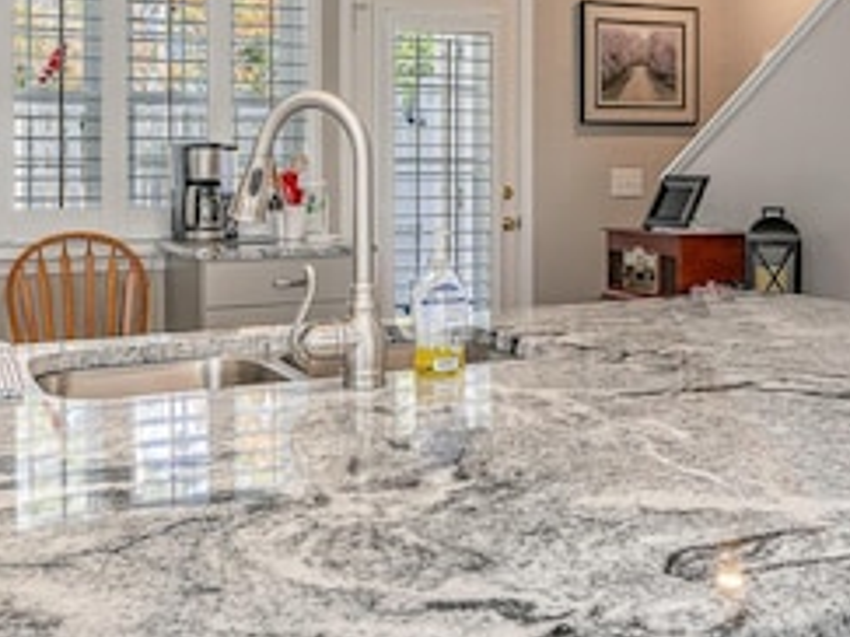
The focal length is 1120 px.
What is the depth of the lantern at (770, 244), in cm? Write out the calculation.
Opposite edges: (774, 206), (774, 293)
Physical span: about 28.4 cm
Apparent span = 293 - 206 = 87 px
Depth = focal length * physical span / apparent span = 1120 * 28.4 / 87 = 365.6 cm
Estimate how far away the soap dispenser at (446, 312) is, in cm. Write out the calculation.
Opposite edges: (440, 228), (444, 378)
Physical span: about 21.0 cm
Apparent span = sqrt((444 - 440)^2 + (378 - 228)^2) = 150 px
Depth = focal length * physical span / apparent span = 1120 * 21.0 / 150 = 156.8 cm
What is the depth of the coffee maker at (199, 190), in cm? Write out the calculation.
Opposite edges: (205, 140), (201, 240)
Physical span: about 39.4 cm
Apparent span = sqrt((205 - 201)^2 + (240 - 140)^2) = 100 px
Depth = focal length * physical span / apparent span = 1120 * 39.4 / 100 = 441.3 cm
